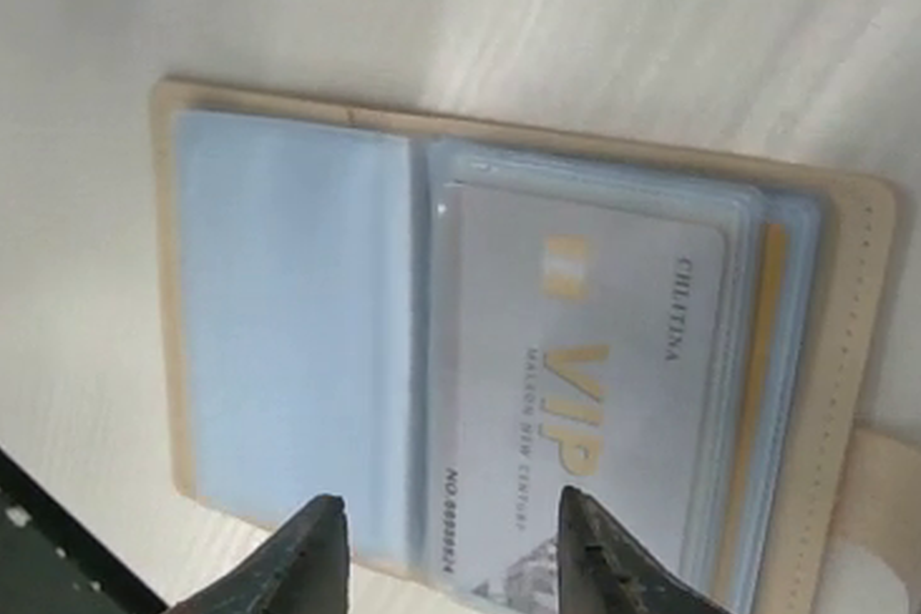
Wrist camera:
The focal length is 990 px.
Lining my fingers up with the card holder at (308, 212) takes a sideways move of 3.2 centimeters to the left.
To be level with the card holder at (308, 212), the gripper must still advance 8.1 centimeters.
